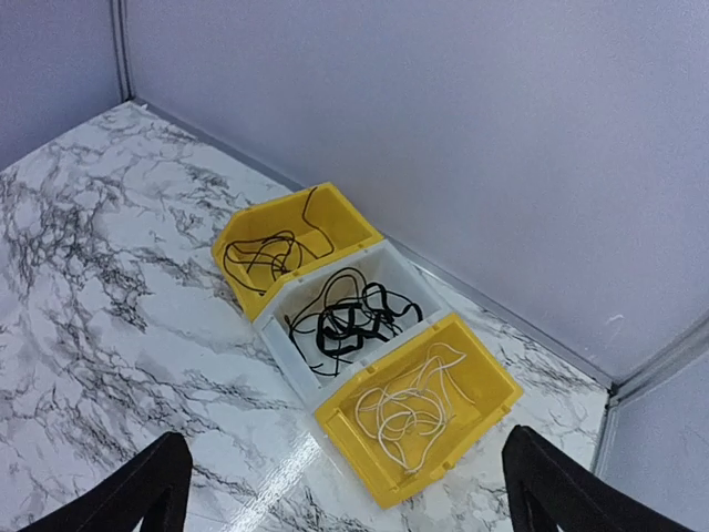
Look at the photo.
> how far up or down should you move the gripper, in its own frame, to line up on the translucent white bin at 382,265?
down 0.115m
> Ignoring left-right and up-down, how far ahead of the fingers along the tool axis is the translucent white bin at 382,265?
0.349m
